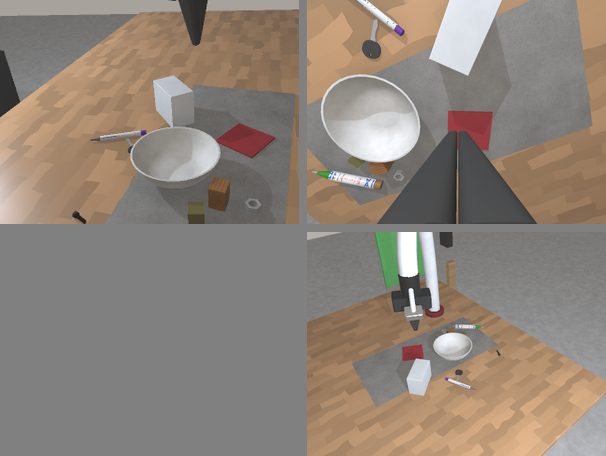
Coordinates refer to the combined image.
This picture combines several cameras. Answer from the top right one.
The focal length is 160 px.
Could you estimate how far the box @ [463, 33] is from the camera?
6.9 inches from the camera.

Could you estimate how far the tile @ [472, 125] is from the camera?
11.6 inches from the camera.

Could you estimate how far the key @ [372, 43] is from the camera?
9.6 inches from the camera.

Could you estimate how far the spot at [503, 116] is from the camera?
11.5 inches from the camera.

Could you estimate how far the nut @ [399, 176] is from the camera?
13.3 inches from the camera.

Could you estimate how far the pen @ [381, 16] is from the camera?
8.8 inches from the camera.

